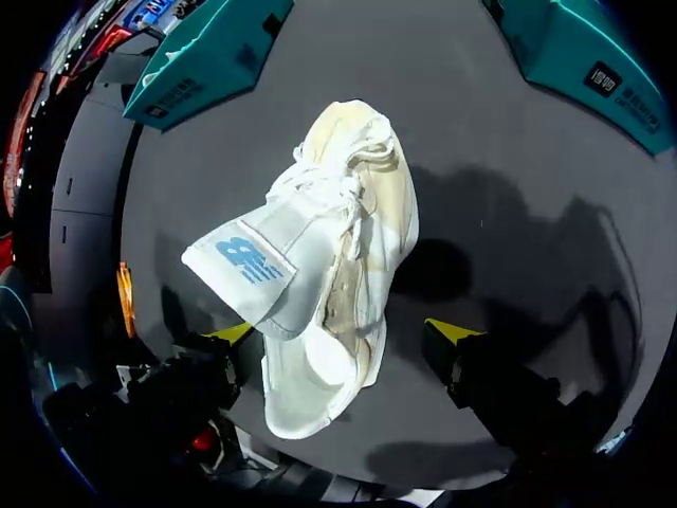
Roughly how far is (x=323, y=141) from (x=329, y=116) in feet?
0.103

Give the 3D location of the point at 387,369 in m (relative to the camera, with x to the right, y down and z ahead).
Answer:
(0.047, 0.134, 0.208)

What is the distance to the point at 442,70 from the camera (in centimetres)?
18.9

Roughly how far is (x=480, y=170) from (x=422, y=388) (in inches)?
9.17

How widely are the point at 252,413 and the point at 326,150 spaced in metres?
0.399

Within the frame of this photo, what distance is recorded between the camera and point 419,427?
0.190 metres

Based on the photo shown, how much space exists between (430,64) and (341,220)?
244mm

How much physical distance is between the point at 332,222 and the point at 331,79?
0.762ft

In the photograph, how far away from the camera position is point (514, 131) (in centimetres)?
16.5

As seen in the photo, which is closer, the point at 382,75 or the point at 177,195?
the point at 382,75

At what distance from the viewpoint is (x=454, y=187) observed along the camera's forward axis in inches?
7.52

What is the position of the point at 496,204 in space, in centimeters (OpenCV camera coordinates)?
(14.7, -3.7, 17.6)

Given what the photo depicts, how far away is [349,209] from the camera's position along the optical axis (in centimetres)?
12.2

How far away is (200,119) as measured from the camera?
328mm

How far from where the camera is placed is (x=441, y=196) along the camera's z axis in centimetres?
19.5

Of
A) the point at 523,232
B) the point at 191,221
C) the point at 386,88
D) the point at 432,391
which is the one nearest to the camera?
the point at 523,232

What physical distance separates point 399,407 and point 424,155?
276 millimetres

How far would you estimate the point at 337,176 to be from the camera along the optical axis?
0.133 meters

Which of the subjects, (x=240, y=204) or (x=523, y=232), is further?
(x=240, y=204)

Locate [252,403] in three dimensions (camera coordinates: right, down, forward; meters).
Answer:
(-0.147, 0.259, 0.273)

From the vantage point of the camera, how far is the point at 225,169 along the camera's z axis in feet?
0.948

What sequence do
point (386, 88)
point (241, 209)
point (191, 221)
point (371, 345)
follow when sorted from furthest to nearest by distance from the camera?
point (191, 221) → point (241, 209) → point (386, 88) → point (371, 345)
